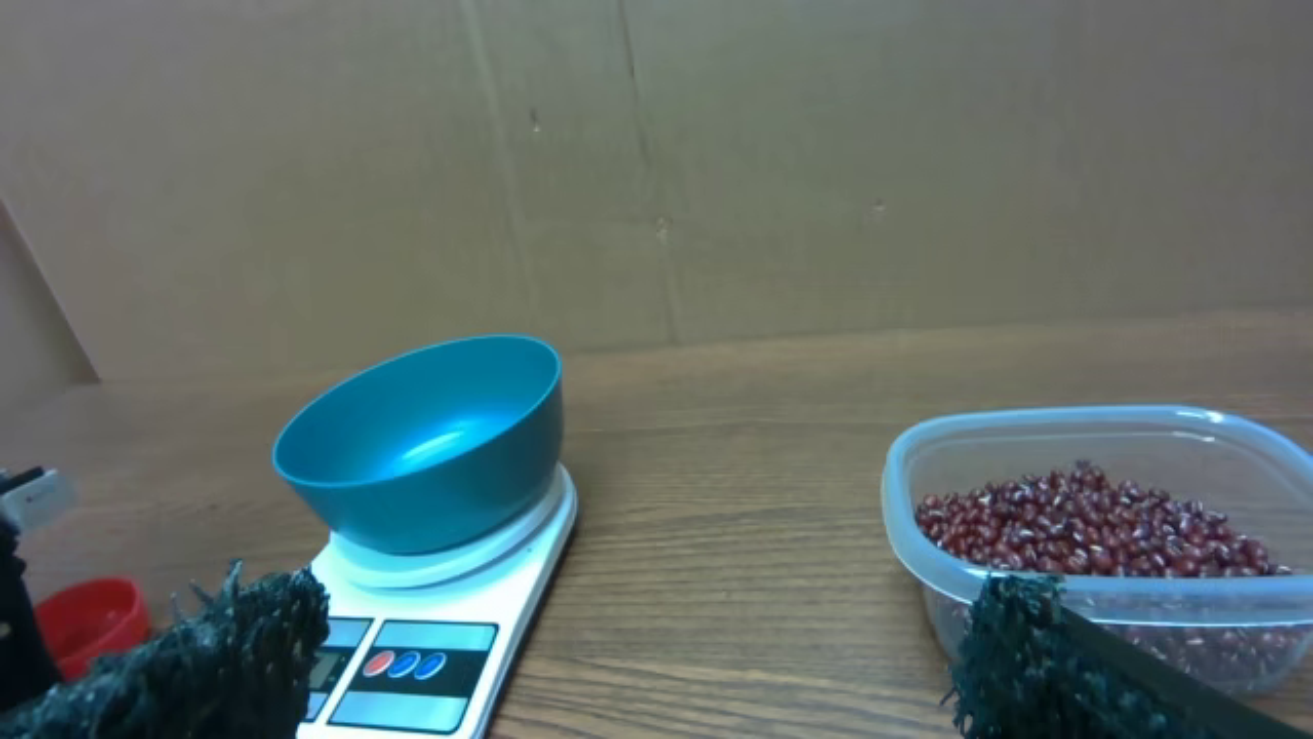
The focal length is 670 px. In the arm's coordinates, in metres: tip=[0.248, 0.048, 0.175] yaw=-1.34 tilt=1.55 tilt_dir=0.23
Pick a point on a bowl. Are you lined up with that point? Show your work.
Bowl: pixel (390, 489)
Spot straight below the gripper: below the image
Error right in the image: about -0.145 m
Error up in the image: about 0.191 m
Image right, in the arm's axes = (cos(yaw), sin(yaw)) = (cos(-1.34), sin(-1.34)) = (0.229, -0.973)
Image up, in the arm's axes = (-sin(yaw), cos(yaw)) = (0.973, 0.229)
Move = error right * image right + error up * image up = -0.145 * (0.229, -0.973) + 0.191 * (0.973, 0.229) = (0.153, 0.185) m
New position = tip + move = (0.248, 0.048) + (0.153, 0.185) = (0.401, 0.233) m
Length of the move = sqrt(0.153^2 + 0.185^2) = 0.240 m
Lined up (within 0.02 m)? 0.240 >= 0.02, so no
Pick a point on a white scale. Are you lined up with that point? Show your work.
White scale: pixel (431, 612)
Spot straight below the gripper: below the image
Error right in the image: about -0.146 m
Error up in the image: about 0.185 m
Image right, in the arm's axes = (cos(yaw), sin(yaw)) = (cos(-1.34), sin(-1.34)) = (0.229, -0.973)
Image up, in the arm's axes = (-sin(yaw), cos(yaw)) = (0.973, 0.229)
Move = error right * image right + error up * image up = -0.146 * (0.229, -0.973) + 0.185 * (0.973, 0.229) = (0.147, 0.184) m
New position = tip + move = (0.248, 0.048) + (0.147, 0.184) = (0.395, 0.232) m
Length of the move = sqrt(0.147^2 + 0.184^2) = 0.236 m
Lined up (within 0.02 m)? 0.236 >= 0.02, so no
